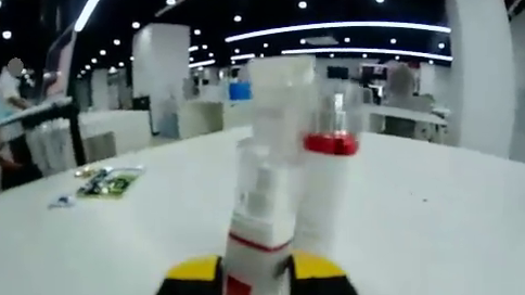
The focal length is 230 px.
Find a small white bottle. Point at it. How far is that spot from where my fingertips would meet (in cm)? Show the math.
Where the fingertips would meet: pixel (273, 248), depth ≈ 12.8 cm
Small white bottle: pixel (331, 141), depth ≈ 14.2 cm
Ahead = object depth - fingertip depth = 14.2 - 12.8 = 1.4 cm
Right of the fingertips ≈ 3.8 cm
Down from the fingertips ≈ -6.5 cm
Distance = √(ahead² + right² + down²) = √(1.4² + 3.8² + (-6.5)²) = 7.7 cm
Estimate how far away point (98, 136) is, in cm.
162.4
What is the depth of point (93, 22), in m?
3.307
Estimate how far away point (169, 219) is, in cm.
27.7
